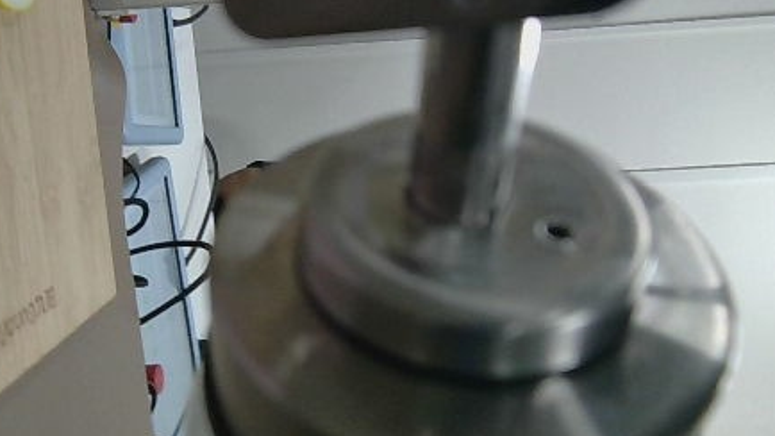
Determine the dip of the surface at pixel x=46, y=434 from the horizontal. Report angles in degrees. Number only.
0
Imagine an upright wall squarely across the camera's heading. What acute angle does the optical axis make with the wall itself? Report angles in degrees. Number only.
89
